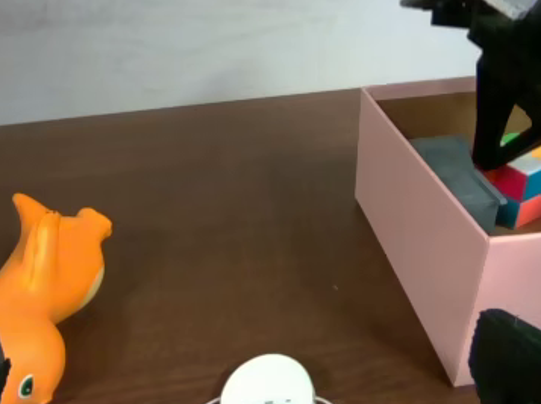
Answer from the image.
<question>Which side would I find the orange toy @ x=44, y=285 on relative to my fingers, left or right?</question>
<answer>left</answer>
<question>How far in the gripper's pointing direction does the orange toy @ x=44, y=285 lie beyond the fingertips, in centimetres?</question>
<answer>14.9</answer>
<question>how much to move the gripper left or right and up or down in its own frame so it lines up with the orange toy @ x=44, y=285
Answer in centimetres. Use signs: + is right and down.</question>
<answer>-11.2, 11.2</answer>
